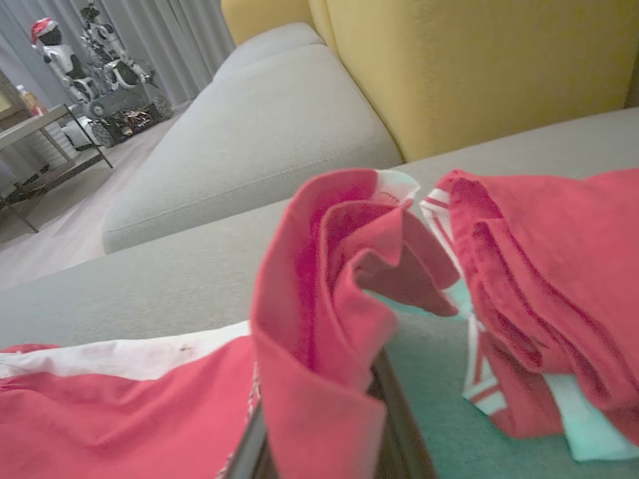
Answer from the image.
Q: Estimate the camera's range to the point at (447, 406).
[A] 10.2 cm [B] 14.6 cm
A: B
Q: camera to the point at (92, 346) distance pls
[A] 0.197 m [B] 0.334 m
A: A
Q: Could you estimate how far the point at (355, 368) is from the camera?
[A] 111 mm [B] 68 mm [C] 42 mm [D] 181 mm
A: B
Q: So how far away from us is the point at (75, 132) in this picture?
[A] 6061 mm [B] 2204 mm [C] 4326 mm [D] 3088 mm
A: D
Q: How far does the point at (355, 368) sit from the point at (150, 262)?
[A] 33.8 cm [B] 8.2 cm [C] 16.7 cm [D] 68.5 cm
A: A
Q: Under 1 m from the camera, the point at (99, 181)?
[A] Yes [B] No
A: B
